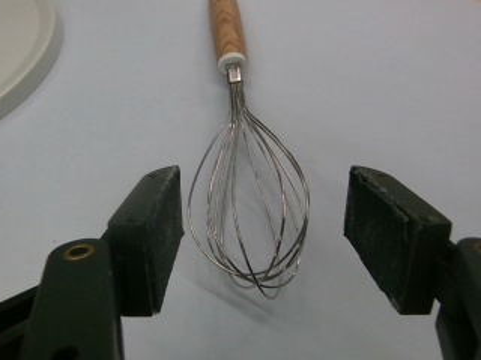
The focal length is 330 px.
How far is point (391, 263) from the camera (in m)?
0.081
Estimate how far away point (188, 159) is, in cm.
20.0
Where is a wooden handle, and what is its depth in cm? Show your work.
Position in the image: (227, 47)
Endpoints: (214, 36), (243, 31)
Size in pixels = sqrt((243 - 214)**2 + (36 - 31)**2) = 29 px
True size ~ 2.0 cm
Distance = focal length * true size / size in pixels = 330 * 2.0 / 29 = 22.8 cm
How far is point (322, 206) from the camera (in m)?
0.186
